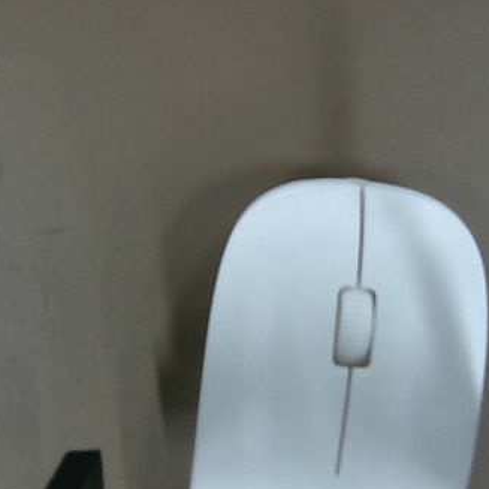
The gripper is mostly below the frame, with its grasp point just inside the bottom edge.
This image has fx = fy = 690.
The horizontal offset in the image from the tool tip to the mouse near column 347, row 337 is 0.2 inches right.
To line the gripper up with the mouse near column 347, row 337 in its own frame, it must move 1.4 inches up.
